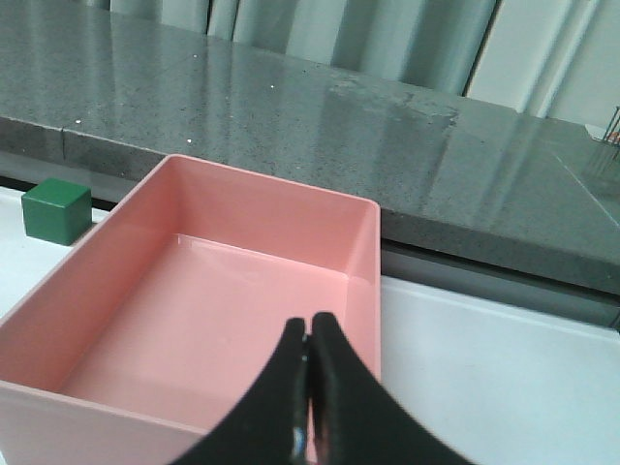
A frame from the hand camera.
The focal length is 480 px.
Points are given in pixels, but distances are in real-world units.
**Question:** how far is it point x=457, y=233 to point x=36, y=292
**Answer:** Measured in 3D, the distance from point x=457, y=233 to point x=36, y=292 is 42.0 centimetres.

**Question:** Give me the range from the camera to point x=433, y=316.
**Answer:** The distance between the lens and point x=433, y=316 is 54.7 centimetres.

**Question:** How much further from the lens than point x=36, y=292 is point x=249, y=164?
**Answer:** From the viewpoint, point x=249, y=164 is farther than point x=36, y=292 by approximately 24.9 centimetres.

